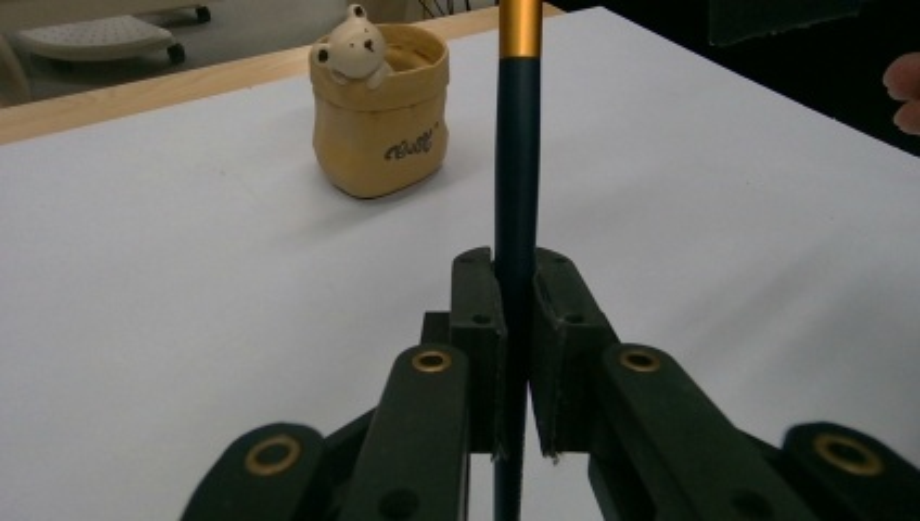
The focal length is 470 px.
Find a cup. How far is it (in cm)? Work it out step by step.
Pixel: (378, 120)
Opposite edges: (315, 102), (445, 102)
Apparent size = 445 - 315 = 130 px
Real size ~ 7.3 cm
Depth = focal length * real size / apparent size = 470 * 7.3 / 130 = 26.4 cm
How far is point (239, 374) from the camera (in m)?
0.207
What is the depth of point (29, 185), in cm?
28.0
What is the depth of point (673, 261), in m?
0.270
